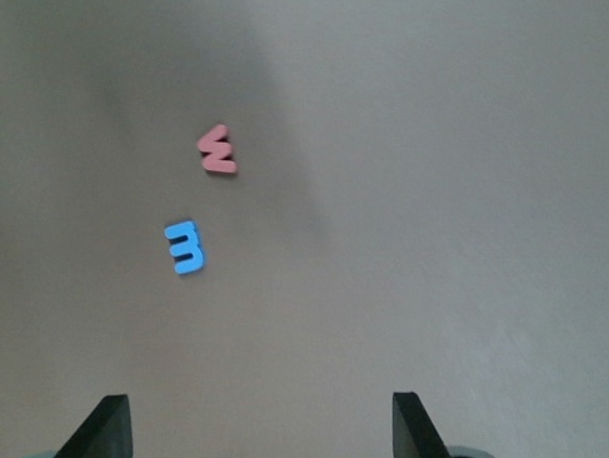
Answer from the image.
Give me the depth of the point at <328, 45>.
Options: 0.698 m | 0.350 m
0.350 m
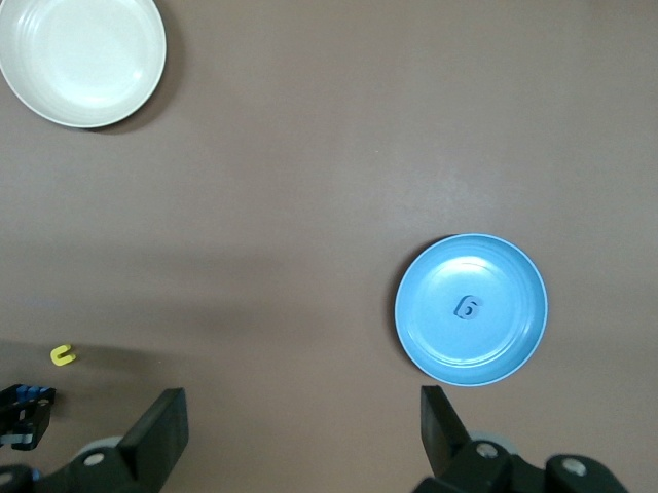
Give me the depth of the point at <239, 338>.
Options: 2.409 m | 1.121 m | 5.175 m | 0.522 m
0.522 m
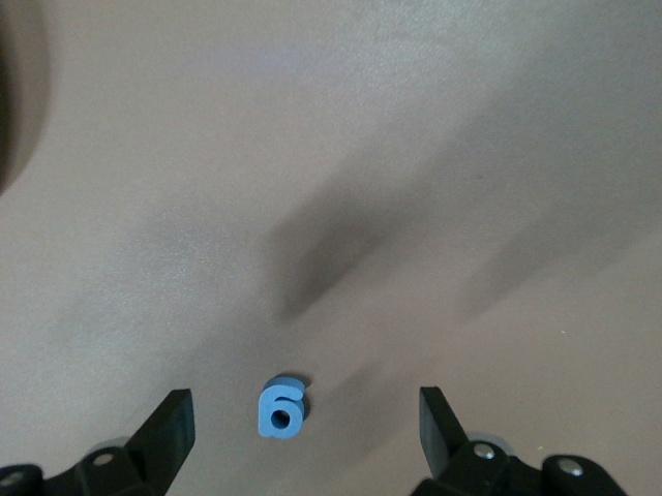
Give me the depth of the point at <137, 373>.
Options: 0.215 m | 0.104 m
0.215 m
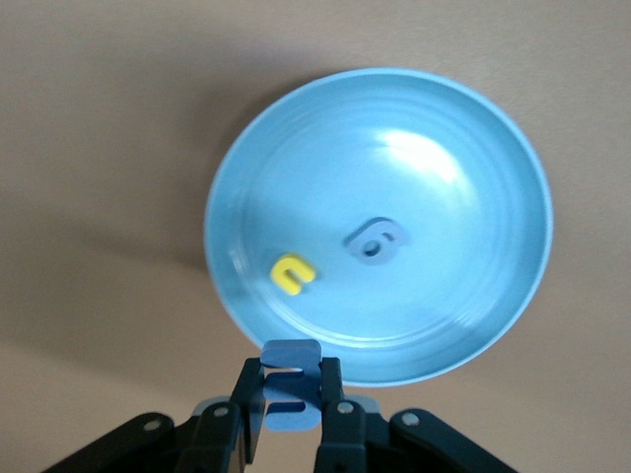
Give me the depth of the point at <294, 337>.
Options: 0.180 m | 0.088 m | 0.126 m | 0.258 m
0.258 m
